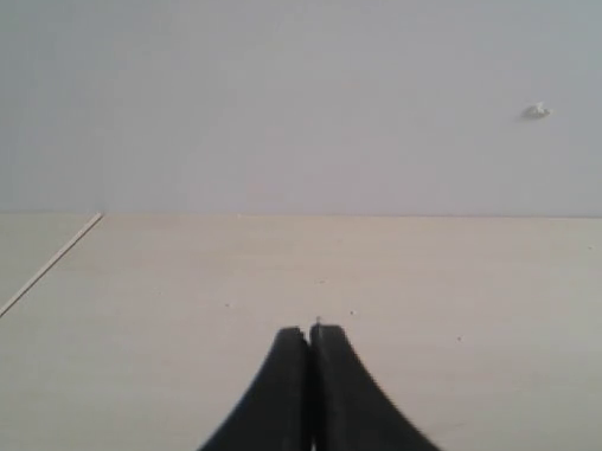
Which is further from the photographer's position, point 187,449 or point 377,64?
point 377,64

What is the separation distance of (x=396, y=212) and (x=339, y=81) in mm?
171

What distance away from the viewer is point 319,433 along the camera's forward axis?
96 millimetres

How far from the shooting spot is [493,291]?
0.535 m

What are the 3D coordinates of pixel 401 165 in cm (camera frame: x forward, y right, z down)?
(65.3, 11.2, -6.8)

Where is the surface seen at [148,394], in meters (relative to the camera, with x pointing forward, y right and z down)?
(0.436, -0.113, 0.125)

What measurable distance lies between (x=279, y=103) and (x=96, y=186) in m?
0.254

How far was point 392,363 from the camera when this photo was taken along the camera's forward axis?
0.452m

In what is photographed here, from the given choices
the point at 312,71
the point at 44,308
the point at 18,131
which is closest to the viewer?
the point at 44,308

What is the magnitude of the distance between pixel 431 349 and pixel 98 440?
253 millimetres

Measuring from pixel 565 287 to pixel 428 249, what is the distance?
0.443 feet

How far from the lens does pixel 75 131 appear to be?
2.223 ft

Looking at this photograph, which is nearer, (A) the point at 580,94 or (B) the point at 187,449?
(B) the point at 187,449

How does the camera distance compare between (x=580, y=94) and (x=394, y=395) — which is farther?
(x=580, y=94)

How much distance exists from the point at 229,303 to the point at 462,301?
0.694 ft

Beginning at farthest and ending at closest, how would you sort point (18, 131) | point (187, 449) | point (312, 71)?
point (18, 131)
point (312, 71)
point (187, 449)

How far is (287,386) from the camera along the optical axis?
0.091 m

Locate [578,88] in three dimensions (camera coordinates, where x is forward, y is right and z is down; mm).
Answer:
(589, 280, -138)

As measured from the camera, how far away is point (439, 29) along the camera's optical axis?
0.575 metres

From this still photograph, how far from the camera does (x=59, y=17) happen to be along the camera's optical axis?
0.610 meters

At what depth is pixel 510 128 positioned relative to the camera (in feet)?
2.028

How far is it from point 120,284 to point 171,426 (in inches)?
8.33

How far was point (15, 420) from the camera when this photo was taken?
1.377ft
